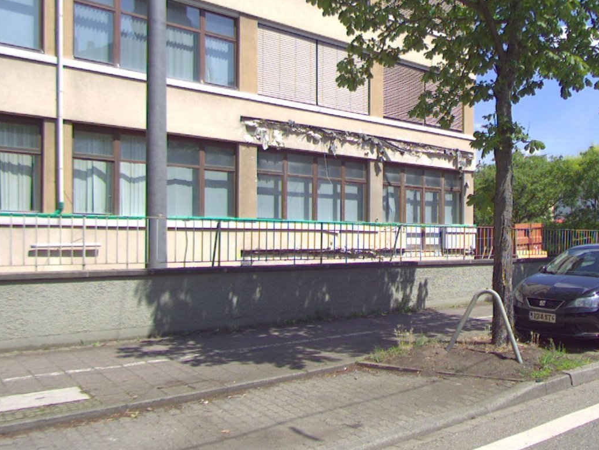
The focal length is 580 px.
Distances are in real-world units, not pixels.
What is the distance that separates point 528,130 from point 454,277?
5.96 metres

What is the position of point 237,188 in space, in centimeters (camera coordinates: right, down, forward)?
(-204, -117, 1978)

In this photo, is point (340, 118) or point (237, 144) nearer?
point (237, 144)

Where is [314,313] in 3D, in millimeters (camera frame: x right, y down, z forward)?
(277, 1513, 10211)

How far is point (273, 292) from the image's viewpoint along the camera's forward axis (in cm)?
974

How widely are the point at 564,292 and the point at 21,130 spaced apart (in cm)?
1466

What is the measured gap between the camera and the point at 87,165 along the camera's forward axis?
1754 centimetres

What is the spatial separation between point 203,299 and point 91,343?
1.67m

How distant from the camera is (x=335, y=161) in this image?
22.7 meters

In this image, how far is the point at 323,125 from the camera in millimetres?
21640

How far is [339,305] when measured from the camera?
10498 mm

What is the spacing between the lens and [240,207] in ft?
64.8

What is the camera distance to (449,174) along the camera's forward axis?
86.2 feet

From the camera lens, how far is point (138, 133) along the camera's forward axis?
709 inches

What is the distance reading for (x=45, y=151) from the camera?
16474mm

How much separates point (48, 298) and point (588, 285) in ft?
23.8

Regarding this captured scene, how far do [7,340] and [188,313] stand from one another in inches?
93.0

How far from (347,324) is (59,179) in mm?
10406

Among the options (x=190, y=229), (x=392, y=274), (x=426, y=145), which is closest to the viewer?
(x=392, y=274)

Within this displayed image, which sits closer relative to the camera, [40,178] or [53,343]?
[53,343]

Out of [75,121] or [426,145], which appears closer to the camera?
[75,121]

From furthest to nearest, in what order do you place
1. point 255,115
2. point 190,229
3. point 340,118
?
point 340,118
point 255,115
point 190,229

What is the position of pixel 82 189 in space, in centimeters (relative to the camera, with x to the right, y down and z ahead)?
(-617, -98, 1749)
